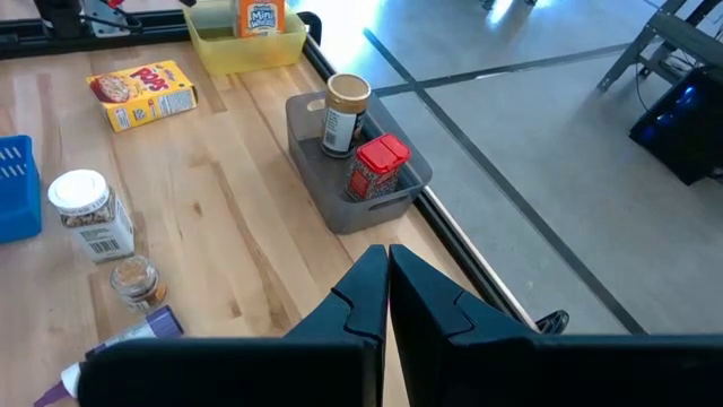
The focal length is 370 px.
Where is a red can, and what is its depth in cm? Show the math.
Position in the image: (382, 154)
Edges: (354, 158), (397, 178)
Apparent size = sqrt((397 - 354)^2 + (178 - 158)^2) = 47 px
Physical size ≈ 6.1 cm
Distance = focal length * physical size / apparent size = 370 * 6.1 / 47 = 48.0 cm
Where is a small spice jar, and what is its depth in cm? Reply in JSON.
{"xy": [137, 283], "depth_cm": 34.4}
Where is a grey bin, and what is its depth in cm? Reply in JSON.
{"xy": [350, 215], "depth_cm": 44.5}
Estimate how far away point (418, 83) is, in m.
2.27
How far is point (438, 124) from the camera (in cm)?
205.9
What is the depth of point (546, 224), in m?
1.77
